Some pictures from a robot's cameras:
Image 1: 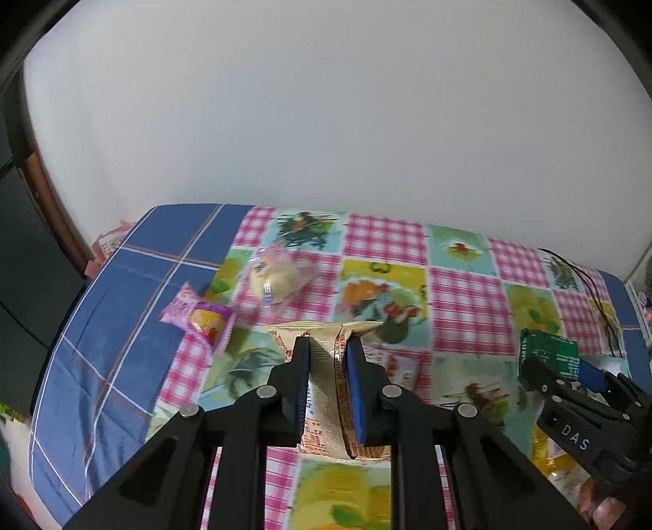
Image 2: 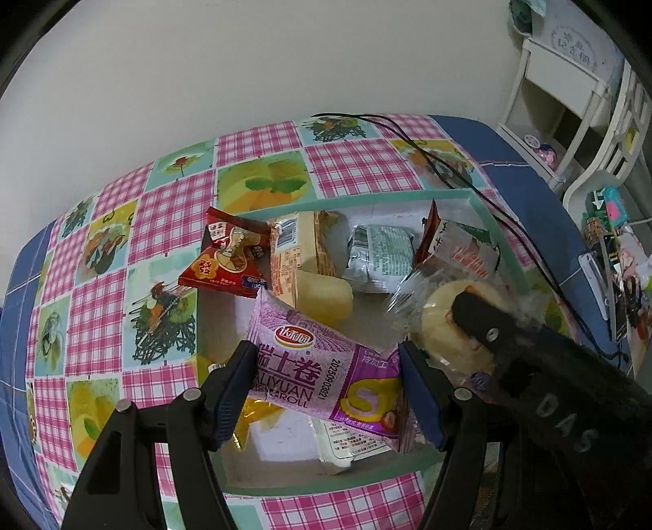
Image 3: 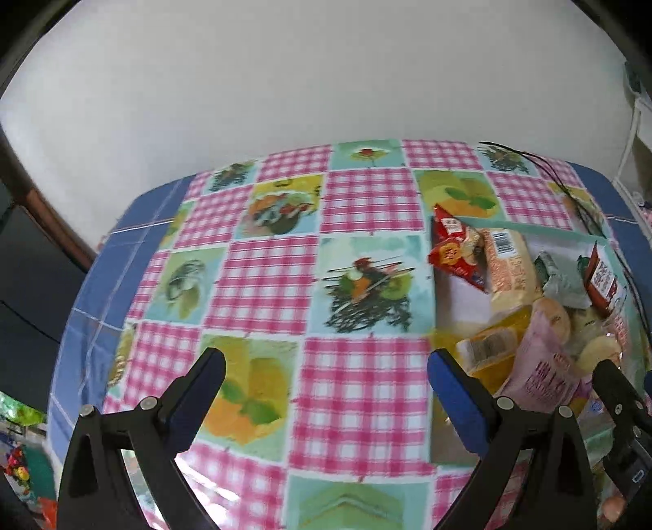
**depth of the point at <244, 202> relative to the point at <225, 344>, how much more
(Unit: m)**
0.121

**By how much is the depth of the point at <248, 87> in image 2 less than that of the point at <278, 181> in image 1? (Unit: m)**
0.108

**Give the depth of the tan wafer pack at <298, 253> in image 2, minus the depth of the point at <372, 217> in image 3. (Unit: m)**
-0.101

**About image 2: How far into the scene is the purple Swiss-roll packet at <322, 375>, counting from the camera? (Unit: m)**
0.102

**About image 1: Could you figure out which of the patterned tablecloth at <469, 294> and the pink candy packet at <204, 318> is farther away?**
patterned tablecloth

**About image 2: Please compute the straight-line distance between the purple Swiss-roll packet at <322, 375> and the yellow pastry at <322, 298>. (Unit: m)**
0.065

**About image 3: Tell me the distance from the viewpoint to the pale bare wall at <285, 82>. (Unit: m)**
0.330

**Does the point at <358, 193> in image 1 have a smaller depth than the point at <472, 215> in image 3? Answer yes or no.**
No.

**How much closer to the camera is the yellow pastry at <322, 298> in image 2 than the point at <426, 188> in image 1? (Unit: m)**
0.197

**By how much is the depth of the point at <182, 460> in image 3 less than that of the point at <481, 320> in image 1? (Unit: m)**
0.096

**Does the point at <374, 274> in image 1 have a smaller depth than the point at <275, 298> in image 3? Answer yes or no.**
No.

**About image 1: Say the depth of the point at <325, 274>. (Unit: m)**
0.326

